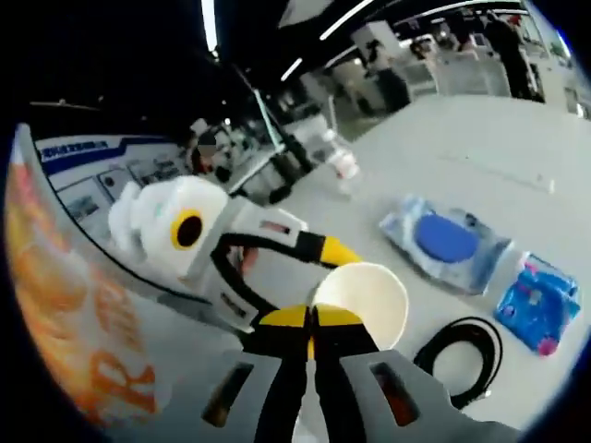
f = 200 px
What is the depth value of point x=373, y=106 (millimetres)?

Estimated at 3781mm.

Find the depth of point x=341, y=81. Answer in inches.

Looks like 144.4in.

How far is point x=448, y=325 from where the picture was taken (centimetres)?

Maybe 15.8cm.

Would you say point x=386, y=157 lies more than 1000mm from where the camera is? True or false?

false

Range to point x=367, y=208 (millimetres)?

413mm or so.

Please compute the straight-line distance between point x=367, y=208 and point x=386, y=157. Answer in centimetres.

I get 22.2cm.

